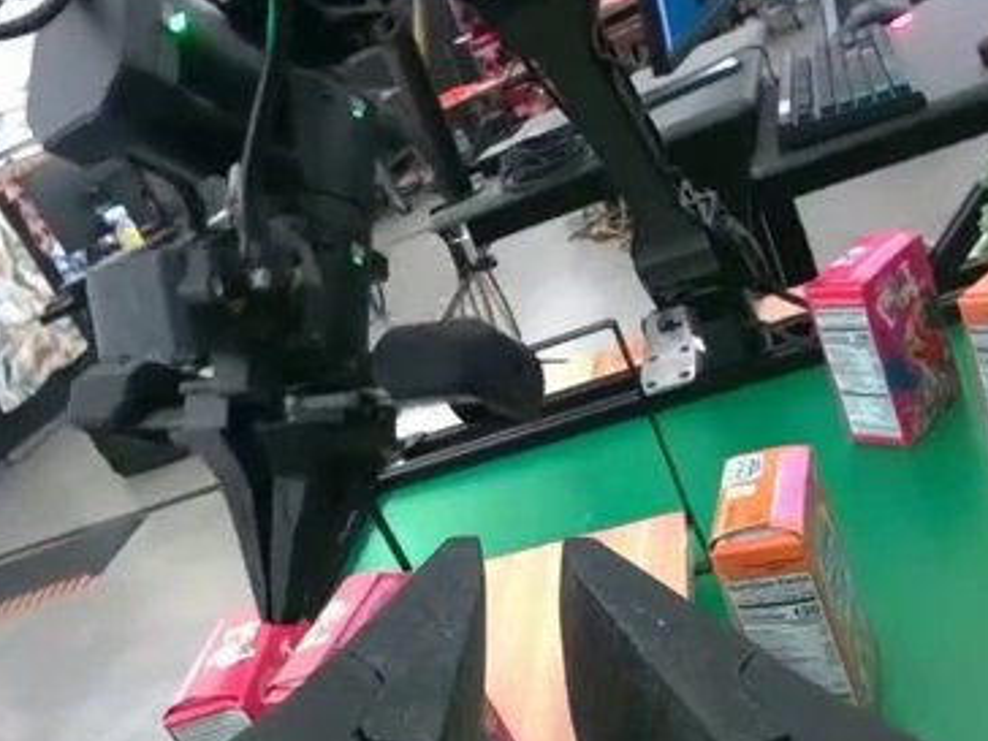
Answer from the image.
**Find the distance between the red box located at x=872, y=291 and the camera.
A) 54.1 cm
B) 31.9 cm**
A) 54.1 cm

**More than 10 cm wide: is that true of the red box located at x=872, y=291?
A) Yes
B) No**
B) No

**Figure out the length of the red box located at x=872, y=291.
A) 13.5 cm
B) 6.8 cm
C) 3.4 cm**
A) 13.5 cm

